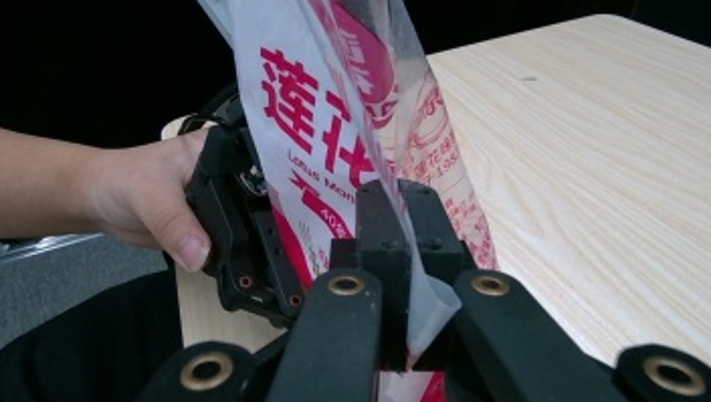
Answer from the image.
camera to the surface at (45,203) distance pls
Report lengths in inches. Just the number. 10.2
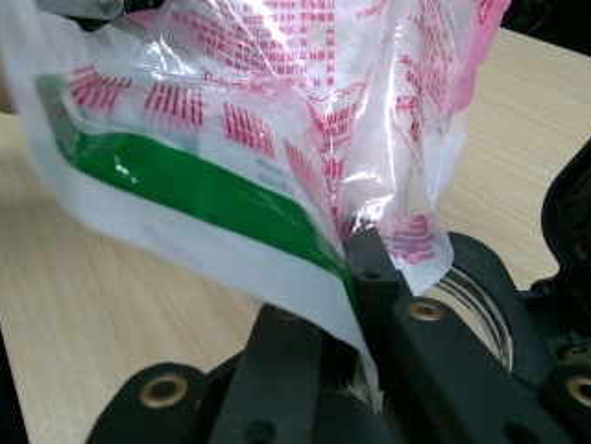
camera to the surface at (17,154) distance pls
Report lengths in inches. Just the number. 12.7
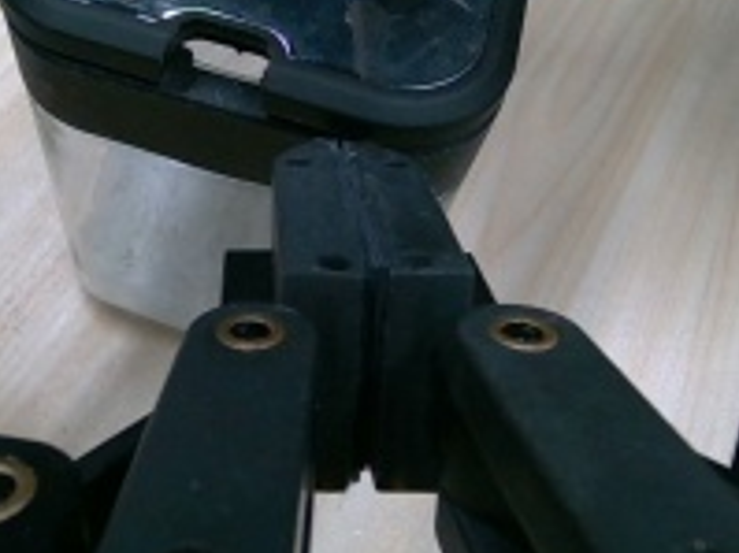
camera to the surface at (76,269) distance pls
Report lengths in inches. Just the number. 6.4
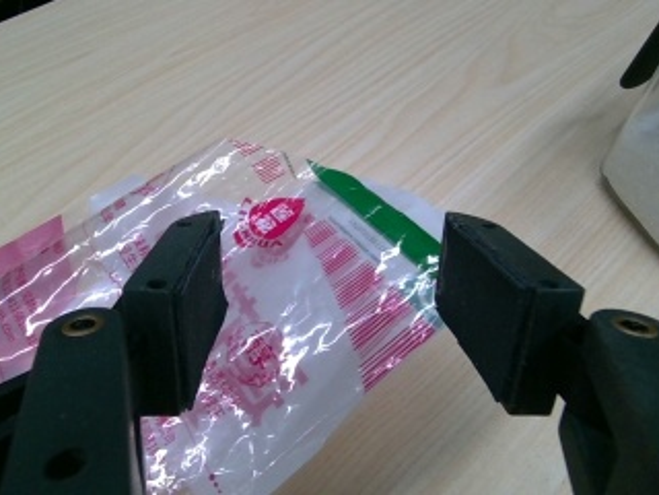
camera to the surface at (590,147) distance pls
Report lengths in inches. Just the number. 9.3
